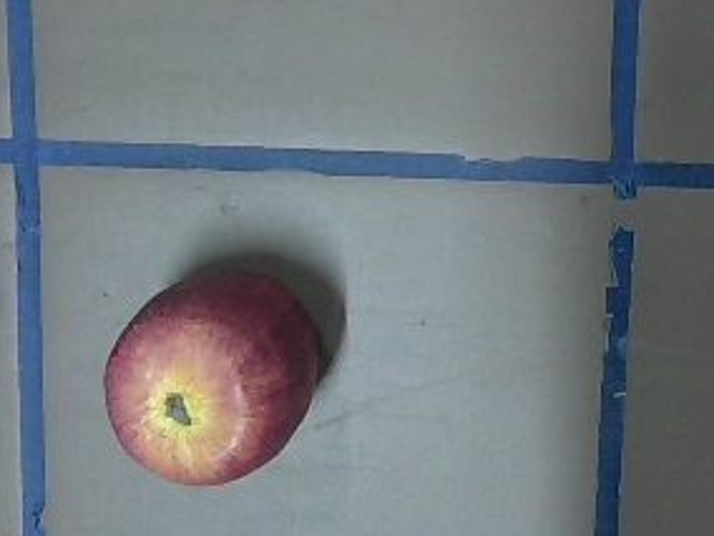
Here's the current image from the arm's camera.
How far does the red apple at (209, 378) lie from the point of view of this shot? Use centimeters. 42.8 centimeters
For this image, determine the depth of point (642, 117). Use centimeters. 44.6 centimeters
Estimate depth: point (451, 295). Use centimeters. 47.5 centimeters
